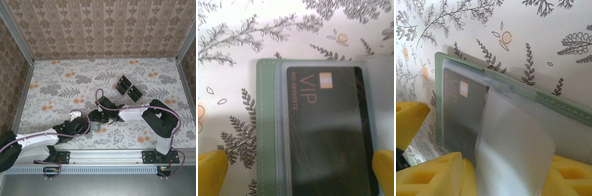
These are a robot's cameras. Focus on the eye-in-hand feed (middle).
For this image, determine the depth of the card holder at pixel (266, 134). [cm]
Answer:
10.2 cm
Is the card holder at pixel (266, 134) on the gripper's line, within 1 cm?
Answer:
No
